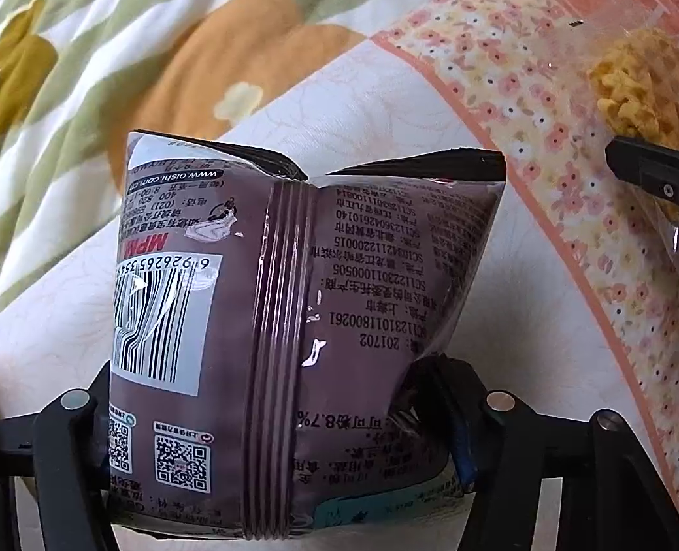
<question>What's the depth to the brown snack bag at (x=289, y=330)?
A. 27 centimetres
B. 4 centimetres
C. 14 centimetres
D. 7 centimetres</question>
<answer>D.</answer>
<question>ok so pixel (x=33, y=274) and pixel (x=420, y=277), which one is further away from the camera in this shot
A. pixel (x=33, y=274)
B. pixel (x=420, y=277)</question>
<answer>A.</answer>
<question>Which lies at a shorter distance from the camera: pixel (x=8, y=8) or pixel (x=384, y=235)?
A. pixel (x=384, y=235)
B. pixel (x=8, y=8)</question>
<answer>A.</answer>
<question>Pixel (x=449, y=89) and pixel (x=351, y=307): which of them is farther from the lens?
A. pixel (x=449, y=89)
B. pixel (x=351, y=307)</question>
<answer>A.</answer>
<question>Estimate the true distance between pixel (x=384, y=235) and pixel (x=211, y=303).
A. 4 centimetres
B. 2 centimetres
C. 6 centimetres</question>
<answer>A.</answer>
